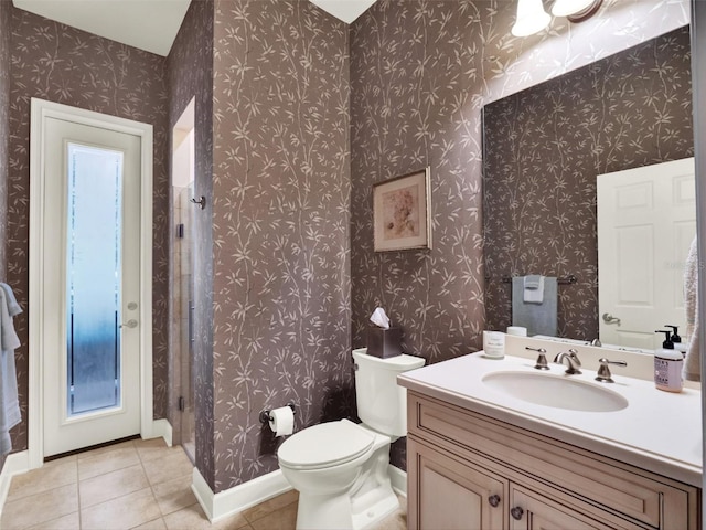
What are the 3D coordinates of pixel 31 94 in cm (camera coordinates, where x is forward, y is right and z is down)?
(218, -207, -109)

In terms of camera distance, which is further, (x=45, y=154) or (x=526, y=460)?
(x=45, y=154)

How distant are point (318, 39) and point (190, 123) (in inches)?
40.5

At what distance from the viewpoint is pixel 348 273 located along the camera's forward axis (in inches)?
88.4

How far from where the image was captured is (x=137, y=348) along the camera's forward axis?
2.53 m

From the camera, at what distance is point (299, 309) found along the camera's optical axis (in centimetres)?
200

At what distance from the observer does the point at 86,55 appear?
237 cm

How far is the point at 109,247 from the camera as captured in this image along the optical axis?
2.46 meters

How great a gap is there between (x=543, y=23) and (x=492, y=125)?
1.27ft

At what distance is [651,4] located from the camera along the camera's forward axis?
1.10 meters

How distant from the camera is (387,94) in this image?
2.00 metres

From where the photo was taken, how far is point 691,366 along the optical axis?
2.42ft

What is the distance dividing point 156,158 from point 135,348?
1.45 meters

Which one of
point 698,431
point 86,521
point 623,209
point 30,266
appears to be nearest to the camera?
point 698,431

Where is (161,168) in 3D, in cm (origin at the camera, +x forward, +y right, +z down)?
(263, -149, -75)

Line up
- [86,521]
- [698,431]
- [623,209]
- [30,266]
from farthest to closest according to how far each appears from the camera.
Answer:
1. [30,266]
2. [86,521]
3. [623,209]
4. [698,431]

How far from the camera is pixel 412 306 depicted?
1.85 m

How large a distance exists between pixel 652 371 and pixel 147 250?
294cm

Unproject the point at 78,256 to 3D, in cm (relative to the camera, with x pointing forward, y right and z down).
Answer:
(234, -190, -6)

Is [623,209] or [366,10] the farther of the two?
[366,10]

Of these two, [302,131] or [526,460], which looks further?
[302,131]

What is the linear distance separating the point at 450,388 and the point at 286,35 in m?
2.07

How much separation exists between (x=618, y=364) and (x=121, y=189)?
10.1 feet
